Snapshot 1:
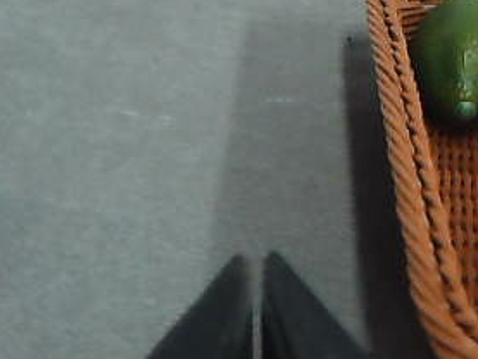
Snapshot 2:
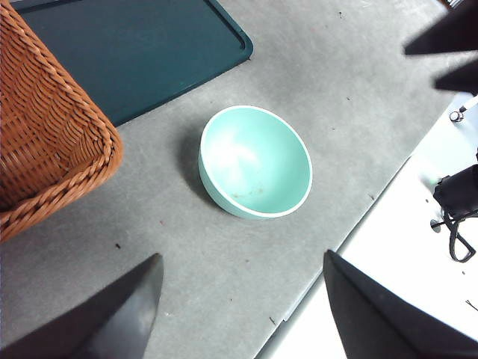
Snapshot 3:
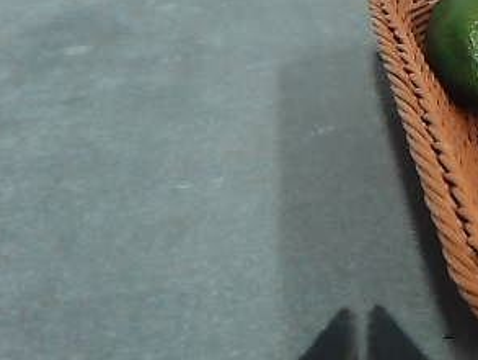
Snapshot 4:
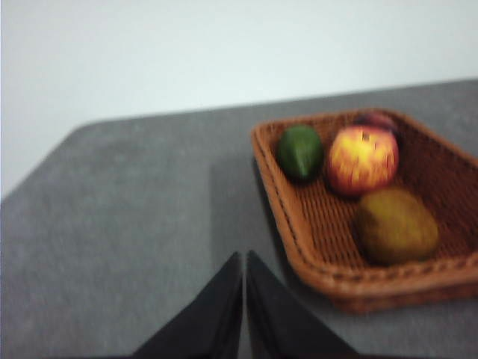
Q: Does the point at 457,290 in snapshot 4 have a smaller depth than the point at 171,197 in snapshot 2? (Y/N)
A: Y
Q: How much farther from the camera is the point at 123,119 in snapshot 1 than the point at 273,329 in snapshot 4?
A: 29.6 cm
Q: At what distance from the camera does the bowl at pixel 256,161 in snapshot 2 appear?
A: 39.4 cm
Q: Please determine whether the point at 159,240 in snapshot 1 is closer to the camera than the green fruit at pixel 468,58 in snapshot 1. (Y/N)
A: Y
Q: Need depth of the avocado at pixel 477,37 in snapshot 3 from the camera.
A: 34.8 cm
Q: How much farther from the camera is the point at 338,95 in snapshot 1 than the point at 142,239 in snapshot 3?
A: 7.4 cm
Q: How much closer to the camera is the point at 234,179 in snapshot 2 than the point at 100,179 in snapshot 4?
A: 10.0 cm
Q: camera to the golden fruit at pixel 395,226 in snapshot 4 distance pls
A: 25.1 cm
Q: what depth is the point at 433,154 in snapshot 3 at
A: 26.5 cm
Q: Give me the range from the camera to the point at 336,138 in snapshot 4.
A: 34.6 cm
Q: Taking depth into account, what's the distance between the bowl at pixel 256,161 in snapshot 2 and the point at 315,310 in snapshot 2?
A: 17.2 cm
